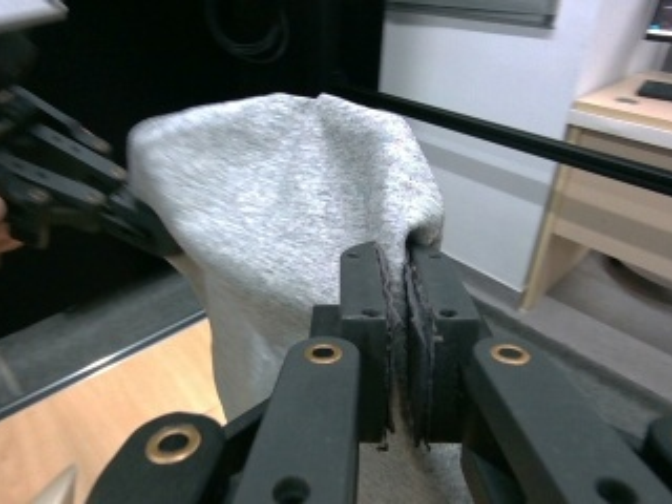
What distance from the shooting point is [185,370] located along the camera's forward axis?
0.60 meters

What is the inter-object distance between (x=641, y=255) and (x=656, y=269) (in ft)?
0.18

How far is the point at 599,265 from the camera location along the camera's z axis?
71.26 inches

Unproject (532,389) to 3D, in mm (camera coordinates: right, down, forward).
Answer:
(27, 19, 62)

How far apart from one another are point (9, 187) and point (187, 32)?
4.181 ft

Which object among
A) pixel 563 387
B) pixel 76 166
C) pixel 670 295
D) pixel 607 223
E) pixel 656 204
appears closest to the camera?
pixel 563 387

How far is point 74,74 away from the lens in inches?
45.77

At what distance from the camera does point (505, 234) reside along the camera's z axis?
5.039 ft

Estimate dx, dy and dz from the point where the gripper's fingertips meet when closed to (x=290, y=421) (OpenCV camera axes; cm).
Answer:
(-1.8, 1.3, -5.5)

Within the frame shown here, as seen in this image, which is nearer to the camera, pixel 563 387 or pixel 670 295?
pixel 563 387

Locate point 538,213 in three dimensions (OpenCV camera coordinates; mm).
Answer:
(641, -123, 1413)

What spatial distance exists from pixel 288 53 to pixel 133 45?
0.50 meters

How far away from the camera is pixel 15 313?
142.7 centimetres

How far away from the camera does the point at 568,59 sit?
1178 millimetres

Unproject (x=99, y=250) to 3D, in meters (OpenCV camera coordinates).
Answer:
(-0.778, -0.003, 1.525)

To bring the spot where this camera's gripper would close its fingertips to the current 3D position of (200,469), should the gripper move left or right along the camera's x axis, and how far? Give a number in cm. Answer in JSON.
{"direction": "left", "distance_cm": 2.8}

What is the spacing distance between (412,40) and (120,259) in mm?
1241

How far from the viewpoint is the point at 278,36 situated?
1478mm

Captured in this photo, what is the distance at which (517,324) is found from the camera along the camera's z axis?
1.53 m

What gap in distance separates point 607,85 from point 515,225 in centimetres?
49.4

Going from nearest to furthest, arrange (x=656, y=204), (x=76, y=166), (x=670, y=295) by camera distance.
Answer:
(x=76, y=166) → (x=656, y=204) → (x=670, y=295)

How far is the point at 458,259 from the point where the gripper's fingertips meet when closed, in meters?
1.69

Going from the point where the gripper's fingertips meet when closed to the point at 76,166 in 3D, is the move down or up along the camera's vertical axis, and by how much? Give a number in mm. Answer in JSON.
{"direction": "up", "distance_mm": 54}

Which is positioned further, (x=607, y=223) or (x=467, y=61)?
(x=467, y=61)

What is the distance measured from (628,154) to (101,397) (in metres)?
1.29

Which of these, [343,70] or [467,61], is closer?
[467,61]

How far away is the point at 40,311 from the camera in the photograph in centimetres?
147.9
